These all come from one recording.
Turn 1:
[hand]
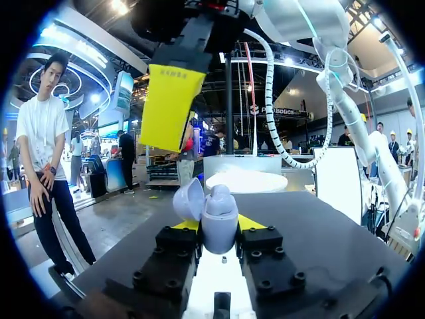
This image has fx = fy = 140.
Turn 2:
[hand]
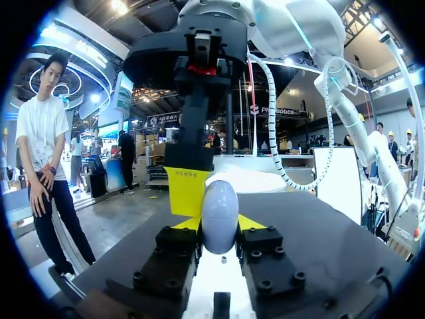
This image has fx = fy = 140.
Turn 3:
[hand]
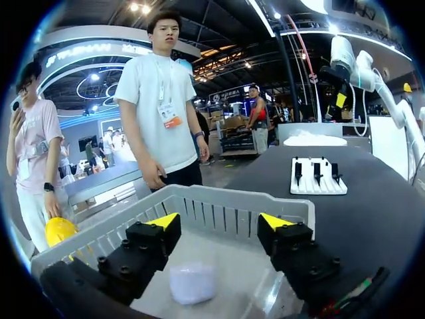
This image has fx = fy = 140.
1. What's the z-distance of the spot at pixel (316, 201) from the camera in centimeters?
It's 24 centimetres away.
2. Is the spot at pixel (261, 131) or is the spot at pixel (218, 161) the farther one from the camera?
My answer is the spot at pixel (218, 161).
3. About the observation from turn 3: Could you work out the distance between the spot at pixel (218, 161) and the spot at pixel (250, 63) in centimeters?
About 442 centimetres, straight-line.
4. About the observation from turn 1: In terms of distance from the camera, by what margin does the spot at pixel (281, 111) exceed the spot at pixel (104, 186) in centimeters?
298 centimetres farther.
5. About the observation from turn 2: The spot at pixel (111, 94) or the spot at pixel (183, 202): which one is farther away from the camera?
The spot at pixel (111, 94) is more distant.
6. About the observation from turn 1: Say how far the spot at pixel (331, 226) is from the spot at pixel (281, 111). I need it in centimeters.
Straight line: 574 centimetres.
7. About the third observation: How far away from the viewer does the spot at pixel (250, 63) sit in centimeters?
Approximately 464 centimetres.
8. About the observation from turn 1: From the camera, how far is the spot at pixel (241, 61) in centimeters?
Looks like 266 centimetres.
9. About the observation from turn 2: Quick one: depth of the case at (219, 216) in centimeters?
Around 8 centimetres.
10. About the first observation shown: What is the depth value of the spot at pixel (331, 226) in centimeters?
It's roughly 27 centimetres from the lens.
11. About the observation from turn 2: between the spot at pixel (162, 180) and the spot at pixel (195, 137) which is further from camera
The spot at pixel (162, 180) is more distant.
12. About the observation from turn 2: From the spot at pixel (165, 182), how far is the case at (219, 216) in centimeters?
315 centimetres or so.
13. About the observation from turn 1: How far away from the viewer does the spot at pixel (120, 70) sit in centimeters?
It's 245 centimetres away.
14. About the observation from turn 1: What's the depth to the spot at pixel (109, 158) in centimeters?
It's about 220 centimetres away.
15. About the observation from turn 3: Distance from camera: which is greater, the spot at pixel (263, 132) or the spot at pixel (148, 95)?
The spot at pixel (263, 132) lies farther out.
